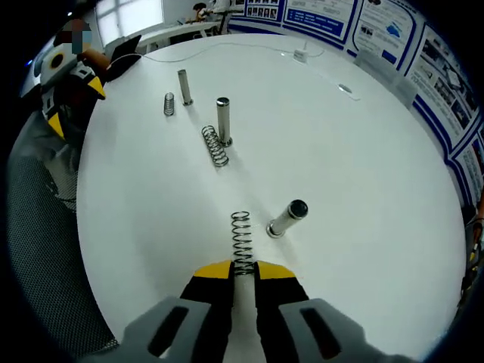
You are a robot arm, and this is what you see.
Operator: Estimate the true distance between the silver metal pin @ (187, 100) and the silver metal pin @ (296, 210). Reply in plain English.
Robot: Straight-line distance, the silver metal pin @ (187, 100) to the silver metal pin @ (296, 210): 0.219 metres.
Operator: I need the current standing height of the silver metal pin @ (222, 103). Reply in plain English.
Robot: The silver metal pin @ (222, 103) rises 0.058 metres from the table.
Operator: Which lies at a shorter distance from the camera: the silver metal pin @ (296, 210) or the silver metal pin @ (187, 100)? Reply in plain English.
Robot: Of the silver metal pin @ (296, 210) and the silver metal pin @ (187, 100), the camera is closer to the silver metal pin @ (296, 210).
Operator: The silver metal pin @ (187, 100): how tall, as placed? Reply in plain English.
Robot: In this pose, the height of the silver metal pin @ (187, 100) is 0.058 metres.
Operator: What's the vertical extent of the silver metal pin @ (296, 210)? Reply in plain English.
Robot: The silver metal pin @ (296, 210) rises 0.059 metres from the table.
